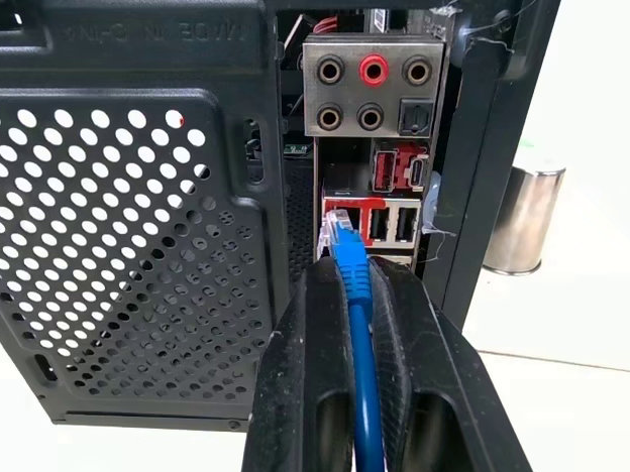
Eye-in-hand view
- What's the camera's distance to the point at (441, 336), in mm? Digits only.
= 67
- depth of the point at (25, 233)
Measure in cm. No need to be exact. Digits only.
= 14
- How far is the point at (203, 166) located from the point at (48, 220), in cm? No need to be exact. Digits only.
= 6
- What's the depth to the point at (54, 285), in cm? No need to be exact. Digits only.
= 15
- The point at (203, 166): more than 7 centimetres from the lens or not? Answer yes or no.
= yes
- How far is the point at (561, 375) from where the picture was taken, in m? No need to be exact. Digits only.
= 0.23
